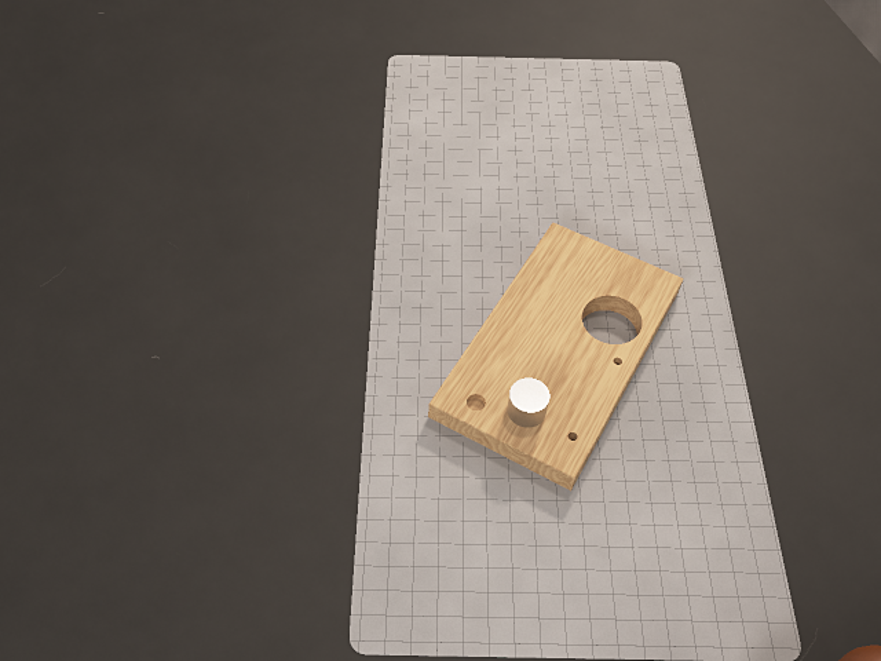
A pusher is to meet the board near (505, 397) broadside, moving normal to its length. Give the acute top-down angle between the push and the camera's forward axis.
60°
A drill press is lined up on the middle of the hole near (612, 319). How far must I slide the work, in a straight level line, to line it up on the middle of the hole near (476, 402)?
9.6 cm
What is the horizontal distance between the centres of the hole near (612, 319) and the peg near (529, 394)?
8.0 cm
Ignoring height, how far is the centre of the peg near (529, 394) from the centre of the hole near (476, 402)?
2.7 cm
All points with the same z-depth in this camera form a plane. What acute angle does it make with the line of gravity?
55°
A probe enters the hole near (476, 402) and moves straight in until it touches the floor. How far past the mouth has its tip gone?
0.4 cm
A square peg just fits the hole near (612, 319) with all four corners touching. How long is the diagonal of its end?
3.4 cm
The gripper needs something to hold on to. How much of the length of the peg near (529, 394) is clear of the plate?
1.6 cm
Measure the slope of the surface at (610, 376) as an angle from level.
0°
